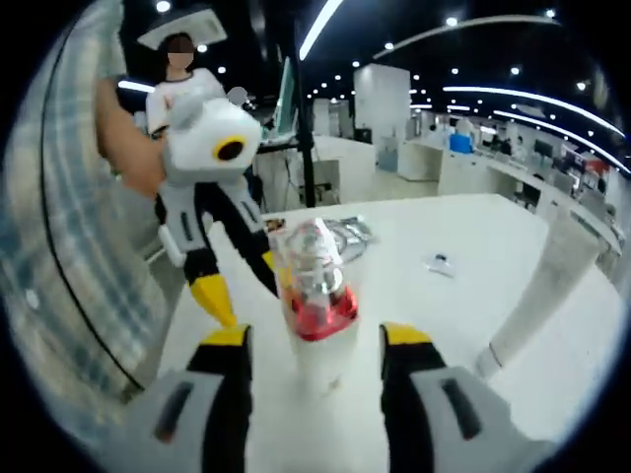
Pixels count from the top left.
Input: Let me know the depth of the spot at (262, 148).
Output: around 21.0in
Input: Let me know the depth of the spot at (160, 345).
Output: around 7.1in
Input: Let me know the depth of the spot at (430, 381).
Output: around 2.0in
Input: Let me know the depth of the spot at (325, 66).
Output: around 149.5in
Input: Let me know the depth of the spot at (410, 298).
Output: around 10.1in
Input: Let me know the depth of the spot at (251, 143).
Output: around 5.8in
